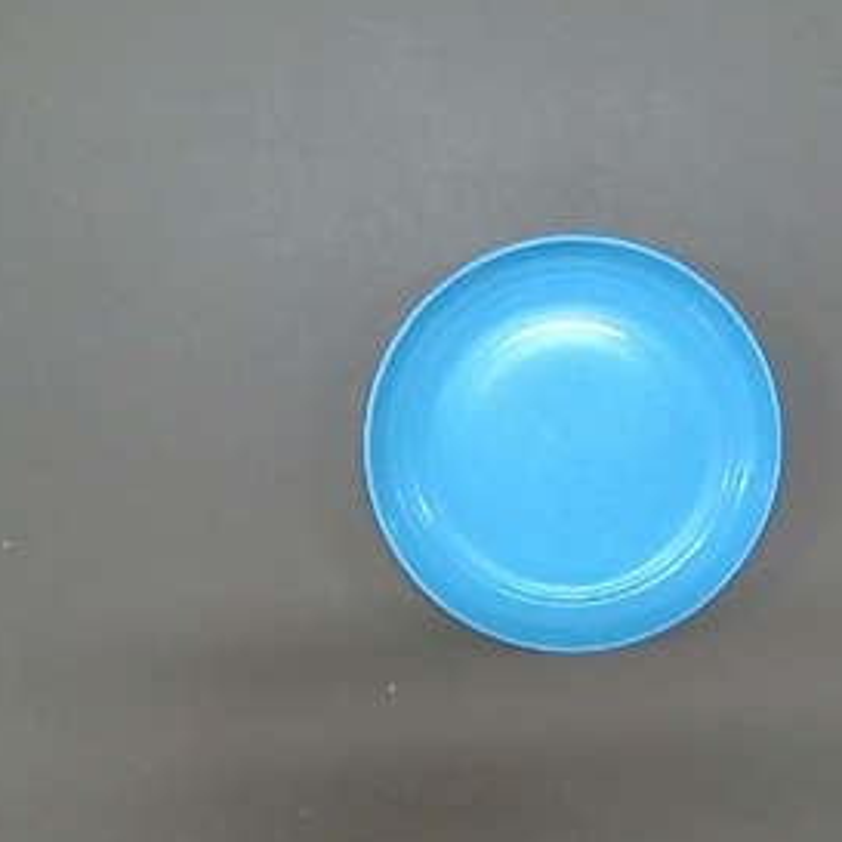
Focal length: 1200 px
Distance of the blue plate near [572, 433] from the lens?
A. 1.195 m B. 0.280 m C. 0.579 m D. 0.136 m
C.
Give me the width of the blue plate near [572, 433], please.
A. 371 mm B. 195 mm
B.
